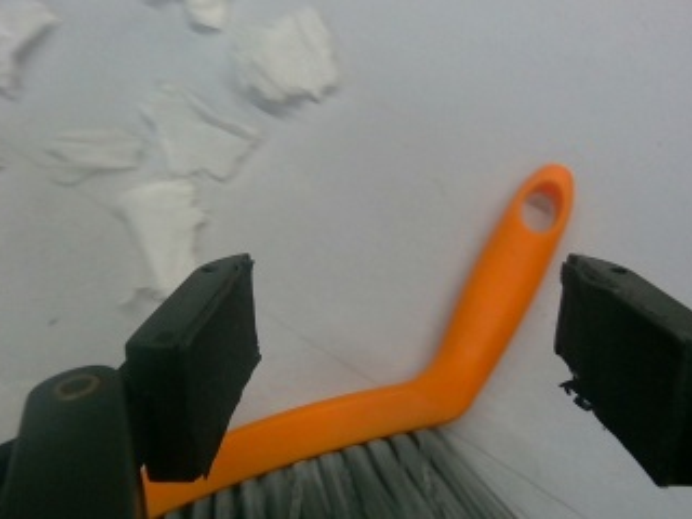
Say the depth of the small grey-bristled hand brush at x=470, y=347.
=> Looks like 6.5 inches.
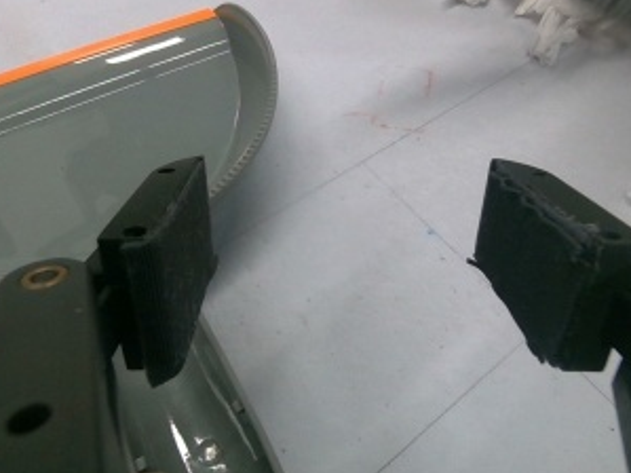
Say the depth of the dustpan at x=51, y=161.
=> Looks like 7.7 inches.
